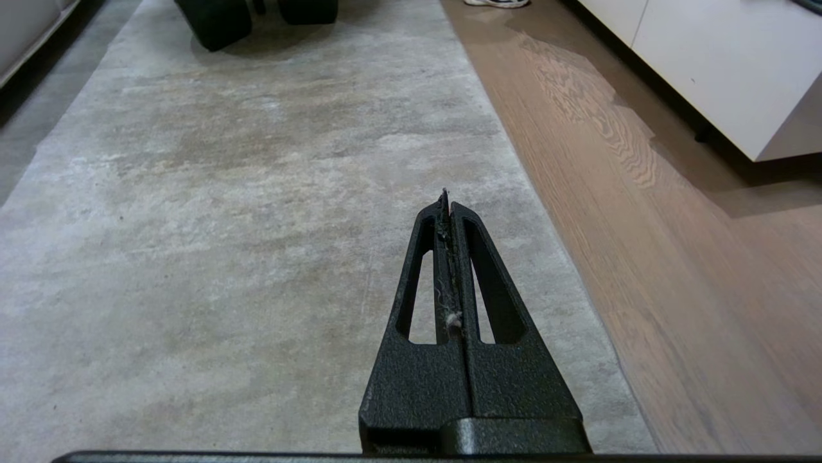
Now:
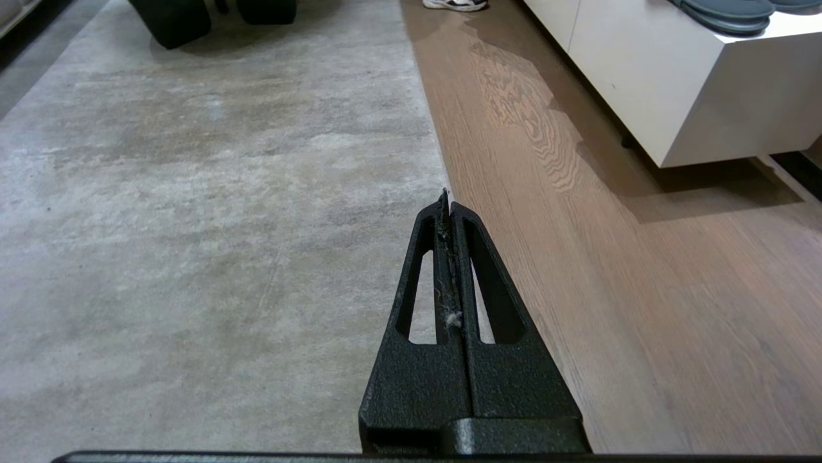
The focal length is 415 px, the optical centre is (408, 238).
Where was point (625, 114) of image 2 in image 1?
[708, 108]
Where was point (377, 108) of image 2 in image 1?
[440, 108]
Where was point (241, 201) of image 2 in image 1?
[320, 205]
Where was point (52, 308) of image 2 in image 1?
[146, 321]
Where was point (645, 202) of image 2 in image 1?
[731, 197]
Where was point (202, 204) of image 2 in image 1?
[280, 209]
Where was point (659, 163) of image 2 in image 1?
[753, 157]
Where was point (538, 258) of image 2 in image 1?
[636, 256]
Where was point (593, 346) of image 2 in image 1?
[711, 344]
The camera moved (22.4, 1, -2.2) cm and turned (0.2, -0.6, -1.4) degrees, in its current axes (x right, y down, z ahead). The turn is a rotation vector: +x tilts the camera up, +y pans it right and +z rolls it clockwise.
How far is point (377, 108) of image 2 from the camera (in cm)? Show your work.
Match in image 1: (440, 108)
Lens distortion: small
With the camera's turn undone = (440, 108) rotated by (-0.2, 0.6, 1.4) degrees = (447, 110)
Shift in x = 447 − 377 = 70 px
Pixels from centre = 447 − 408 = 39 px
Depth = (focal length × move right − pixels from centre × move ahead) / shift = (415 × 22.4 − 39 × (-2.2)) / 70 = (9296 − (-85.8)) / 70 = 9381.8 / 70 = 134.0 cm
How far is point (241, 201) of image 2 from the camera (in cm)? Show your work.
Match in image 1: (320, 205)
Lens distortion: small
With the camera's turn undone = (320, 205) rotated by (-0.2, 0.6, 1.4) degrees = (325, 204)
Shift in x = 325 − 241 = 84 px
Pixels from centre = 325 − 408 = -83 px
Depth = (focal length × move right − pixels from centre × move ahead) / shift = (415 × 22.4 − (-83) × (-2.2)) / 84 = (9296 − 182.6) / 84 = 9113.4 / 84 = 108.5 cm
